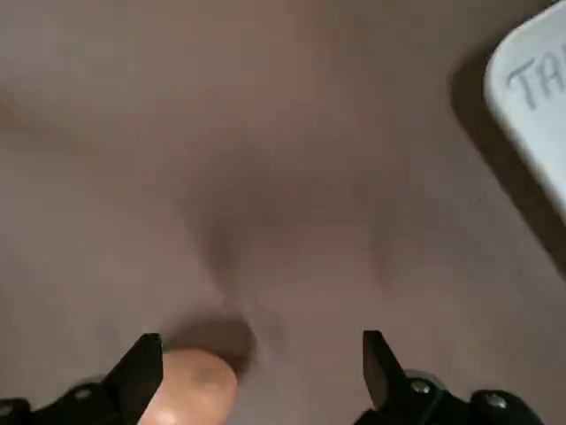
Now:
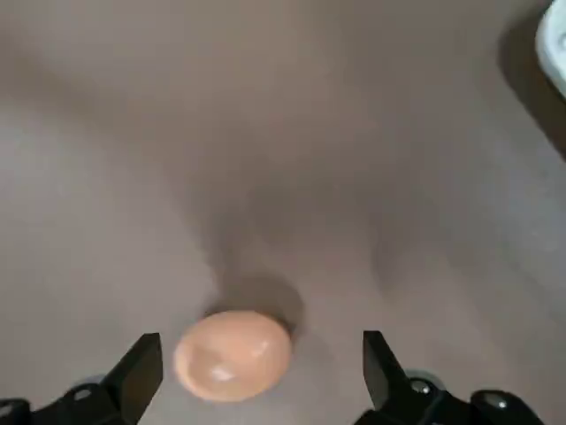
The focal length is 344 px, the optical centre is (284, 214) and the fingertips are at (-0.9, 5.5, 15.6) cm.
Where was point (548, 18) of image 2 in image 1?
[495, 58]
